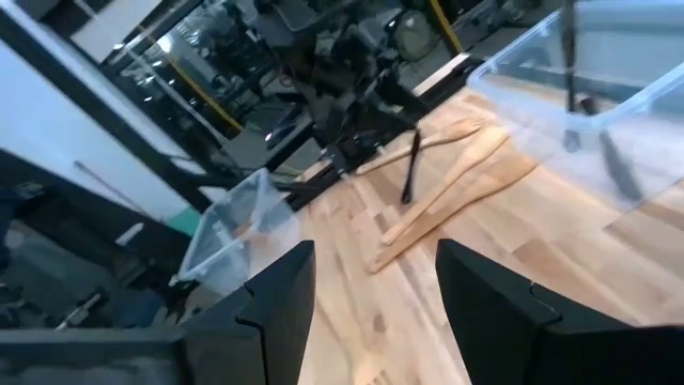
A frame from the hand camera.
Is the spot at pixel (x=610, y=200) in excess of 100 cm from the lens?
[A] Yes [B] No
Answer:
[B] No
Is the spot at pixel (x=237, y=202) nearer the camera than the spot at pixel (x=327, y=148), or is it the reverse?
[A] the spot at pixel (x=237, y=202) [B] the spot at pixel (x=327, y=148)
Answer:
[A] the spot at pixel (x=237, y=202)
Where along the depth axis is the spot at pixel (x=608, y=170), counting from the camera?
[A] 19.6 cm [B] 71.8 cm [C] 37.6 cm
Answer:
[C] 37.6 cm
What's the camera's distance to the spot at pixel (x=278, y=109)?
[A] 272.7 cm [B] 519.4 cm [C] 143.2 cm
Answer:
[C] 143.2 cm
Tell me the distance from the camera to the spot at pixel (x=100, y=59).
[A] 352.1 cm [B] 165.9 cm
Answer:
[A] 352.1 cm
